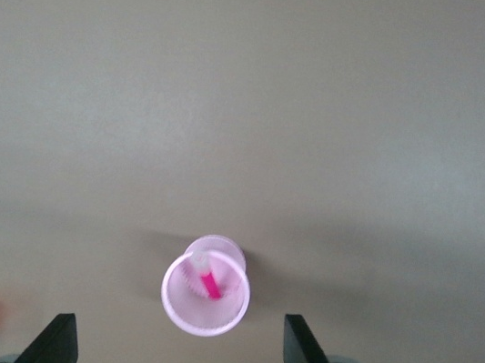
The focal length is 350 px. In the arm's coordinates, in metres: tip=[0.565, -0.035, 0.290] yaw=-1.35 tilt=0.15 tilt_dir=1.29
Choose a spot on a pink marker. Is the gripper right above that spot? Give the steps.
Pink marker: at (198, 258)
Where the gripper would land: (221, 253)
Gap right in the image ≈ -0.016 m
Gap up in the image ≈ 0.005 m
Image right, in the arm's axes = (cos(yaw), sin(yaw)) = (cos(-1.35), sin(-1.35)) = (0.219, -0.976)
Image up, in the arm's axes = (-sin(yaw), cos(yaw)) = (0.976, 0.219)
Move = gap right × image right + gap up × image up = -0.016 × (0.219, -0.976) + 0.005 × (0.976, 0.219) = (0.001, 0.017) m
New position = tip + move = (0.565, -0.035) + (0.001, 0.017) = (0.566, -0.018) m
Distance to move = √(0.001² + 0.017²) = 0.017 m
Lined up (within 0.02 m)? 0.017 < 0.02, so yes
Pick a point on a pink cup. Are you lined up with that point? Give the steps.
Pink cup: at (201, 315)
Where the gripper would land: (221, 253)
Gap right in the image ≈ -0.022 m
Gap up in the image ≈ -0.067 m
Image right, in the arm's axes = (cos(yaw), sin(yaw)) = (cos(-1.35), sin(-1.35)) = (0.219, -0.976)
Image up, in the arm's axes = (-sin(yaw), cos(yaw)) = (0.976, 0.219)
Move = gap right × image right + gap up × image up = -0.022 × (0.219, -0.976) + (-0.067) × (0.976, 0.219) = (-0.070, 0.007) m
New position = tip + move = (0.565, -0.035) + (-0.070, 0.007) = (0.495, -0.028) m
Distance to move = √((-0.070)² + 0.007²) = 0.070 m
Lined up (within 0.02 m)? 0.070 ≥ 0.02, so no
